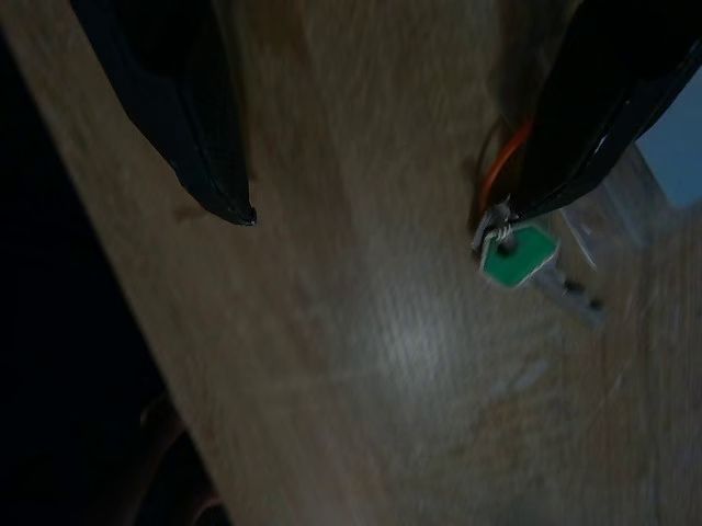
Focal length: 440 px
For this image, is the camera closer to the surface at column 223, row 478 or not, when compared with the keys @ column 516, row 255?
Nope.

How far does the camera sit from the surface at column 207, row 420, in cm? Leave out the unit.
15.8

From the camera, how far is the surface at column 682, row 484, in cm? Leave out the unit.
16.4

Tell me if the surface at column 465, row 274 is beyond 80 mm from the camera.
Yep.

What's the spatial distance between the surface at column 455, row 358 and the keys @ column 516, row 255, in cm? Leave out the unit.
4.2

